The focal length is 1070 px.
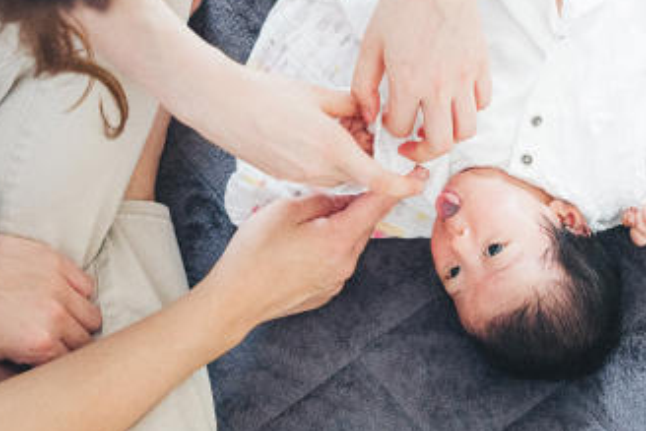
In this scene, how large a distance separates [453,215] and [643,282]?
0.79 feet

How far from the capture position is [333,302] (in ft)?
4.01

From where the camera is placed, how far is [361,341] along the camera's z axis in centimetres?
121

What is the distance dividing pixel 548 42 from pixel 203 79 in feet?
1.28

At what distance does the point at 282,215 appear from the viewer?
42.4 inches

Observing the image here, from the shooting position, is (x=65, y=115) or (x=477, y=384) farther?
(x=477, y=384)

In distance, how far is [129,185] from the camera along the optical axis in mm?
1185

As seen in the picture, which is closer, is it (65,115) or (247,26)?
(65,115)

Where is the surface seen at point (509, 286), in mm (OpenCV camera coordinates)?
(184, 69, 1062)

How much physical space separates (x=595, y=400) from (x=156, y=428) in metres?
0.47

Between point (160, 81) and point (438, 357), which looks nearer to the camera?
point (160, 81)

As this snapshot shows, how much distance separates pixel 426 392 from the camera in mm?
1190

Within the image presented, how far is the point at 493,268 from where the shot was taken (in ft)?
3.53

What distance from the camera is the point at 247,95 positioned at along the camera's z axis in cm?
97

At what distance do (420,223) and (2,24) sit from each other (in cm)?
61

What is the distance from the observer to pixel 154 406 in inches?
40.8

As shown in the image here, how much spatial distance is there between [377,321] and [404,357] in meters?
0.05

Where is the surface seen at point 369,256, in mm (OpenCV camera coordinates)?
(53, 46, 1228)

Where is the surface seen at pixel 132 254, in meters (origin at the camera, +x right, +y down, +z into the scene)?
(-0.20, 0.04, 1.14)

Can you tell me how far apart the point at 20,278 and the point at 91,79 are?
0.65 ft

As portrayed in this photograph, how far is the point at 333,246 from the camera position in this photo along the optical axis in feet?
3.48
